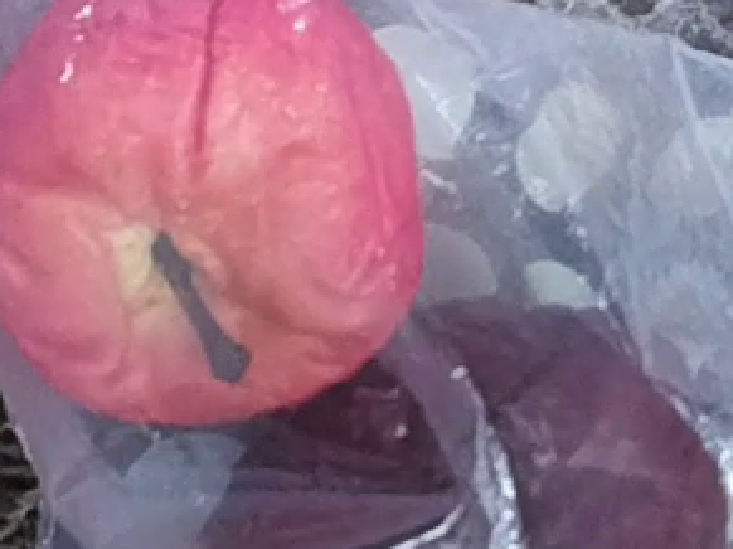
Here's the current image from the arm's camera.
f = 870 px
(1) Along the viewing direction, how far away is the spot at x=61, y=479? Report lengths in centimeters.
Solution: ~13.6 centimeters
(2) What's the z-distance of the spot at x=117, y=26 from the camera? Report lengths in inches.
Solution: ~4.0 inches
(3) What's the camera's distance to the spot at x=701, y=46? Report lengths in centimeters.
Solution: ~22.0 centimeters
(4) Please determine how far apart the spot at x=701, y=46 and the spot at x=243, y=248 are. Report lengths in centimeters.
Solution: ~16.9 centimeters
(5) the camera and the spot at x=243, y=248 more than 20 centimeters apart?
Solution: no
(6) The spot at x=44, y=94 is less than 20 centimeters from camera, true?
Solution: yes
